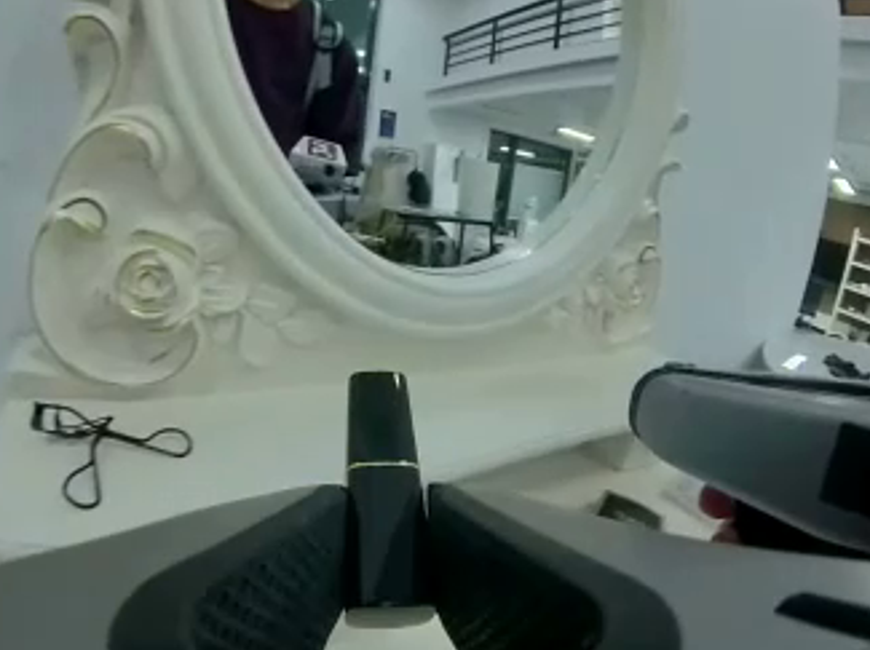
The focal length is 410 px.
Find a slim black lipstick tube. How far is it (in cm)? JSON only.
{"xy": [378, 472], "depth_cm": 10.5}
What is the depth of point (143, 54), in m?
0.21
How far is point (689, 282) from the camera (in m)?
0.56
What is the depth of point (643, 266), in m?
0.47
